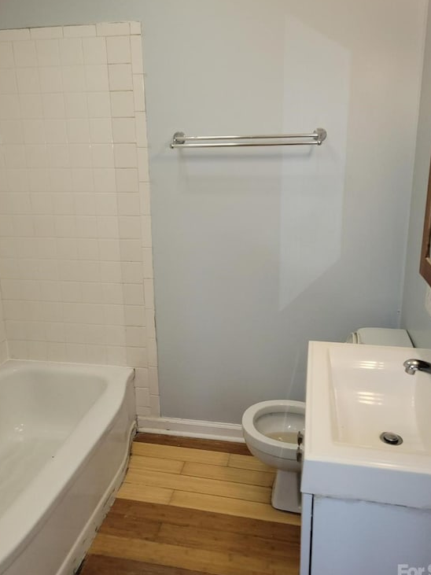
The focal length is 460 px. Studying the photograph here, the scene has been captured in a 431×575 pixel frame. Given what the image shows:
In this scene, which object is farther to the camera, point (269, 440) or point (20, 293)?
point (20, 293)

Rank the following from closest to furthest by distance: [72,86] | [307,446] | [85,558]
[307,446], [85,558], [72,86]

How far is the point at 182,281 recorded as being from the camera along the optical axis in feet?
7.59

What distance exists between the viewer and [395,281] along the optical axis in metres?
2.10

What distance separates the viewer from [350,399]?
1.39 meters

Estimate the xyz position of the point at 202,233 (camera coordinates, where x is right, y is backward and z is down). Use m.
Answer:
(-0.06, -2.23, -0.26)

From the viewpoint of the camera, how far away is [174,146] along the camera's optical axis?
2.08 m

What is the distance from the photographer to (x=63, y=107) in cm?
220

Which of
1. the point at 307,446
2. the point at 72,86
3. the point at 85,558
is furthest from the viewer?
the point at 72,86

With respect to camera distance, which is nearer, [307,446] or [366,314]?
[307,446]

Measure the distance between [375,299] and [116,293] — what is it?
128 cm

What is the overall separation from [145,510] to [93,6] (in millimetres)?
2239

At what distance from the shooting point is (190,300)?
2.33 meters

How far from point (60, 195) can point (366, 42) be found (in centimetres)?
156

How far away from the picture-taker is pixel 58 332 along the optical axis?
253cm

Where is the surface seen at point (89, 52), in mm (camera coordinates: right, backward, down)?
(-578, -2110, -1077)

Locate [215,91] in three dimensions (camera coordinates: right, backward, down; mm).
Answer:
(2, -2046, -874)

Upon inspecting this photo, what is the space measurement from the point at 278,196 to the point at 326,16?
76 cm

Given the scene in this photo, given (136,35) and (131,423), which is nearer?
(136,35)

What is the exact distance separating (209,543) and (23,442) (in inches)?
43.5

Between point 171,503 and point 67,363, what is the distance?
95 cm

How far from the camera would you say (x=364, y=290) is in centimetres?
214

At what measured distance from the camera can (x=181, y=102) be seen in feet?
6.86
